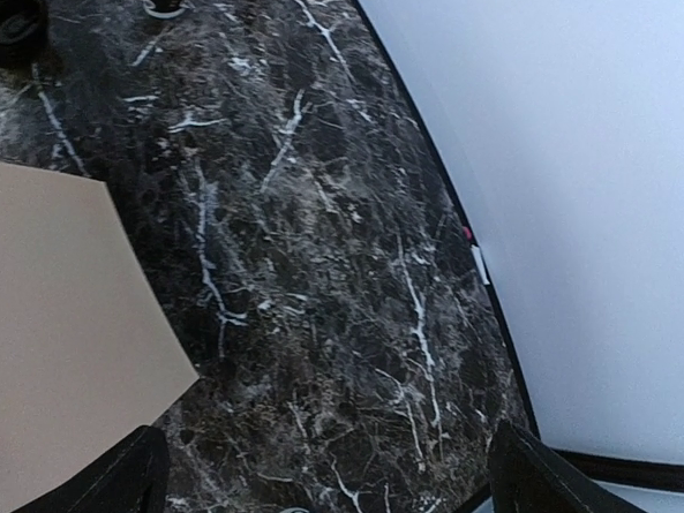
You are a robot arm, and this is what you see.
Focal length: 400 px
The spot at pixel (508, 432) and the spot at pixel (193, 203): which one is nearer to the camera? the spot at pixel (508, 432)
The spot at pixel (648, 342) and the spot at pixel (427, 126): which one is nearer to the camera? the spot at pixel (648, 342)
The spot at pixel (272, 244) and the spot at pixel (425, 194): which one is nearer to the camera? the spot at pixel (272, 244)
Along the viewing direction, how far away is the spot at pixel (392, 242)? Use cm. 52.2 cm
